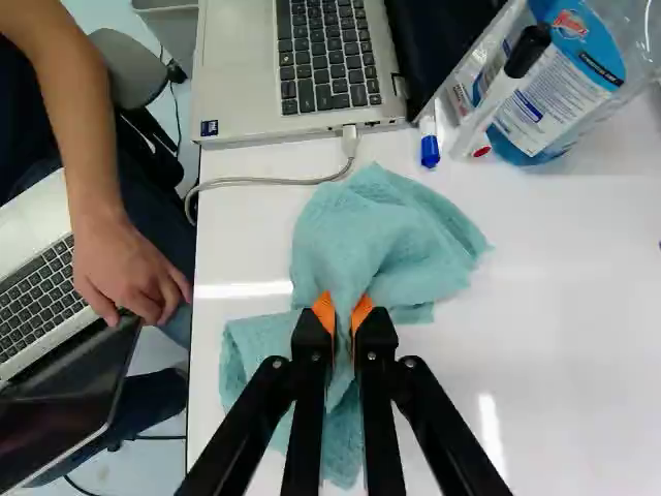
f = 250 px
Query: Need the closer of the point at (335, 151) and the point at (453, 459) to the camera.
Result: The point at (453, 459) is closest.
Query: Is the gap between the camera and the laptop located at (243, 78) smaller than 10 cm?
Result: nope
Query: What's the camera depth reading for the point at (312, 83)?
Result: Depth: 25.5 cm.
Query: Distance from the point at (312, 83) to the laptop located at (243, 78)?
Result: I'd say 7.5 cm.
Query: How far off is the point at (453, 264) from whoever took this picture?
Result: 20.4 cm, roughly.
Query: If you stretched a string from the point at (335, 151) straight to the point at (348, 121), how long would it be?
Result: Looks like 3.1 cm.
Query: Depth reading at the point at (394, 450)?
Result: I'd estimate 8.7 cm.
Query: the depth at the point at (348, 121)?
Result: Maybe 24.5 cm.
